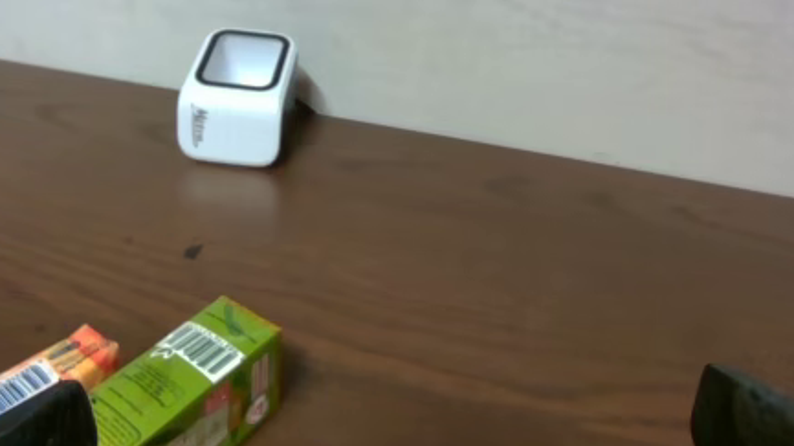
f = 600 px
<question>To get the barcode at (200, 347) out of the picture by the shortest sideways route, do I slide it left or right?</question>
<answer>left</answer>
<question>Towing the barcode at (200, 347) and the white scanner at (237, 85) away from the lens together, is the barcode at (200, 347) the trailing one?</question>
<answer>yes</answer>
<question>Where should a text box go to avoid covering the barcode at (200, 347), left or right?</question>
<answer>right</answer>
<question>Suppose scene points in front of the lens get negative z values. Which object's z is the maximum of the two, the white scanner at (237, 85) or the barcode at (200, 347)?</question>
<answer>the barcode</answer>
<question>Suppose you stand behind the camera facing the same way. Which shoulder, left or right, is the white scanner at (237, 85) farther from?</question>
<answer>right</answer>
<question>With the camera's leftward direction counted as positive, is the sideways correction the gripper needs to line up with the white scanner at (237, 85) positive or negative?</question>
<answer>positive</answer>
